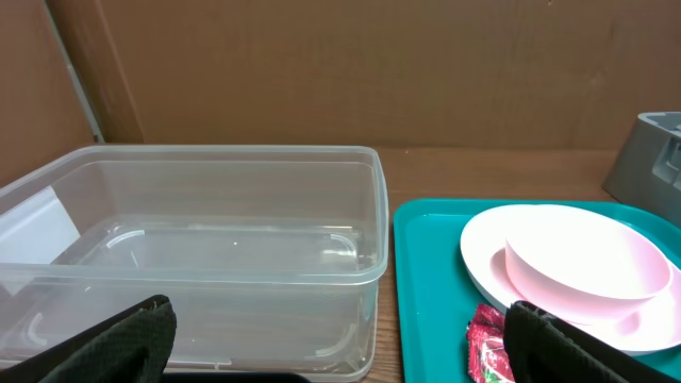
> To get the red snack wrapper at (487, 357) closer to the gripper, should someone slide it left or right in the camera image?
left
> Of the two upright gridlines in a rule-of-thirds overlay, which one, right or left, is more distant from the red snack wrapper at (487, 357)?
left
> Would the pink plate at (646, 333) be on the right or left hand side of a person looking over the camera's shoulder?
right
